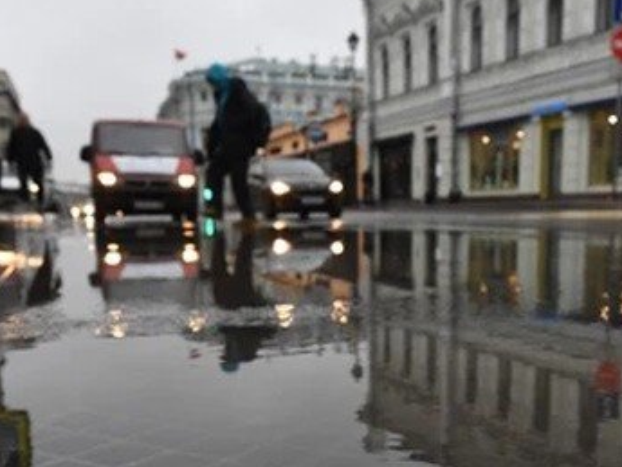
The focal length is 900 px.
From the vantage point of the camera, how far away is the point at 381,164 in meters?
42.4

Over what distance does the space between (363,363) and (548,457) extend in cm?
123

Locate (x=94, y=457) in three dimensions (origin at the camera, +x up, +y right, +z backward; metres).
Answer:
(-0.52, -0.50, -2.10)

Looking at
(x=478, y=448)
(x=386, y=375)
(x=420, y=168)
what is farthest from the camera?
(x=420, y=168)

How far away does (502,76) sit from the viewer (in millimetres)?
32246

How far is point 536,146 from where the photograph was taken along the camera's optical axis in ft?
98.3

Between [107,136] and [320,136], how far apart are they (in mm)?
38102

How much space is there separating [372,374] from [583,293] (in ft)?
7.70

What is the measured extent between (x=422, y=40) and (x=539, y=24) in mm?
8325

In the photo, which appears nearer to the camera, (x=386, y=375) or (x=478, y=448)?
(x=478, y=448)

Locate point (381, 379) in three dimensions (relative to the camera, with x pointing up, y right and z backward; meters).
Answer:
(-0.47, 0.23, -2.87)

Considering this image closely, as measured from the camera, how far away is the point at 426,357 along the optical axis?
10.4ft

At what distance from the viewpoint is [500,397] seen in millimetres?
2552

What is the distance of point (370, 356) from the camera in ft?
10.7

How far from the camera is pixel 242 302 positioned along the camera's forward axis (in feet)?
16.5

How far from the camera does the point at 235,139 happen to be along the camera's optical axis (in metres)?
12.1

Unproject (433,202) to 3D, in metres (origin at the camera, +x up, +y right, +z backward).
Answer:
(1.16, 4.95, -36.11)

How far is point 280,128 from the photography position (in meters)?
64.2

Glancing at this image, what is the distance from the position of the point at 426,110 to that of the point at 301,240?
2728 cm

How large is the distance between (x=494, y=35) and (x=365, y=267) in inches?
1089

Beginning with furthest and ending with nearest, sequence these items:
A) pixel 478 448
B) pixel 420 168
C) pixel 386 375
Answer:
pixel 420 168, pixel 386 375, pixel 478 448
